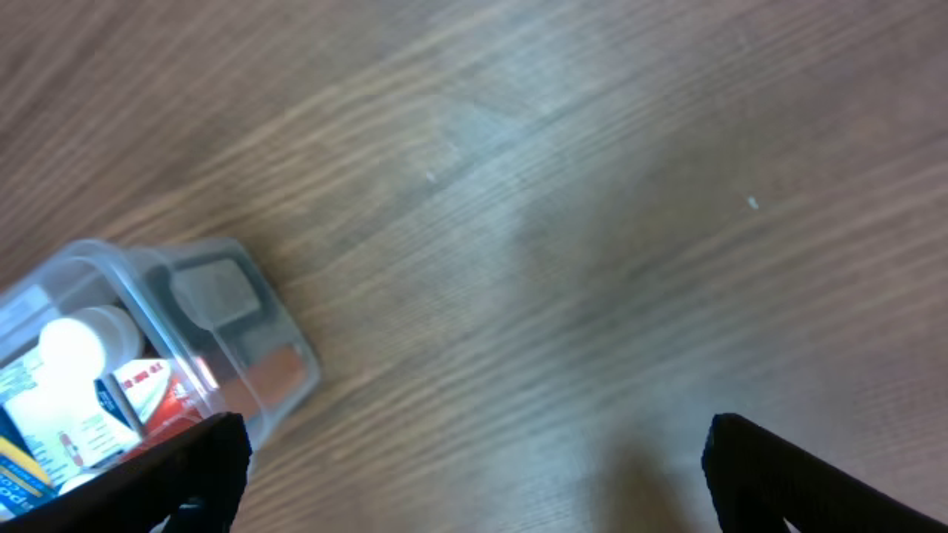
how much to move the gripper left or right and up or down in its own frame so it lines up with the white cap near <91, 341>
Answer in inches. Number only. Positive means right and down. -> (-6.2, 1.6)
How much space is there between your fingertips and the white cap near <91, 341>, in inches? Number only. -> 7.4
